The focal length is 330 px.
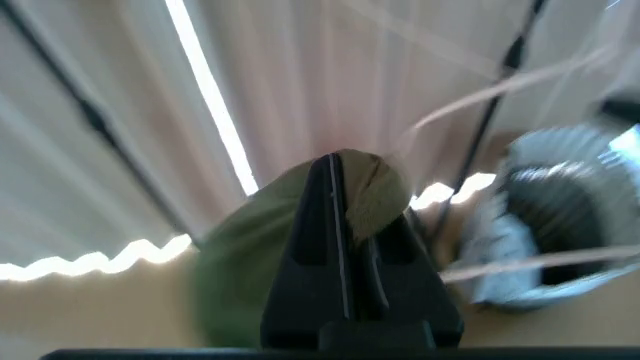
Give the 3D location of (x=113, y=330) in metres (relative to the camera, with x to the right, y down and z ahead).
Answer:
(-0.686, 0.507, 1.077)

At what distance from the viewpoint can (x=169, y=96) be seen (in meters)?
0.671

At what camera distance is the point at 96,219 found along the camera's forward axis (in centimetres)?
97.9

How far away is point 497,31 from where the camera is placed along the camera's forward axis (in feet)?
2.305

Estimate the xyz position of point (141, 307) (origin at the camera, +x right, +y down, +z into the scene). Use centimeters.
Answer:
(-61.0, 44.2, 111.2)

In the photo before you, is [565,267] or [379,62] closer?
[379,62]

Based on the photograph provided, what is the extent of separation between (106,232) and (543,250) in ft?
4.621

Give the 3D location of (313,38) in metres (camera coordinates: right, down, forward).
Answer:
(-0.009, -0.277, 0.634)

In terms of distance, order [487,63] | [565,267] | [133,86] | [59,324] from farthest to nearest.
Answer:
[59,324]
[565,267]
[487,63]
[133,86]

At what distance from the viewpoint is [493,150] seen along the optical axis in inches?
41.65

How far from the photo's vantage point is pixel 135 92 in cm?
65.8

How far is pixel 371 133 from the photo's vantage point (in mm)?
869

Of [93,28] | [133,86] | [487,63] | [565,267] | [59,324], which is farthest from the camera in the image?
[59,324]

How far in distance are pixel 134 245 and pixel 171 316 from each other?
0.282 metres

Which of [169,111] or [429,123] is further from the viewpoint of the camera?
[429,123]

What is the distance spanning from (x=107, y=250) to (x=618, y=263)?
1.459m

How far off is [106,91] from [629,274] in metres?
1.540

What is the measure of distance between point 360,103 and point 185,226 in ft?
2.292

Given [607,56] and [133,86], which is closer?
[133,86]

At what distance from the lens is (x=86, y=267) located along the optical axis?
1.182 m

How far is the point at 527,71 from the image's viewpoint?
32.53 inches

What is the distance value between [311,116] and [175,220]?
0.564m

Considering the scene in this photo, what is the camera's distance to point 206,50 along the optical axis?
607 mm
